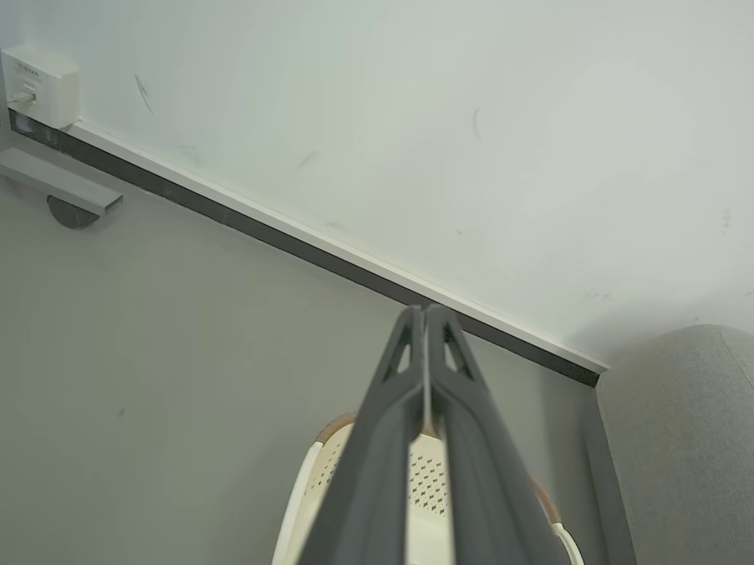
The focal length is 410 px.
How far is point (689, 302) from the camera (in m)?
0.748
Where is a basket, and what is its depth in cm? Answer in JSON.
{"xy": [295, 503], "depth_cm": 33.2}
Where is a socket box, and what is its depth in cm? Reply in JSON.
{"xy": [38, 83], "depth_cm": 58.2}
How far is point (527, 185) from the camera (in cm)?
64.7
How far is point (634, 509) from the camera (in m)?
0.553
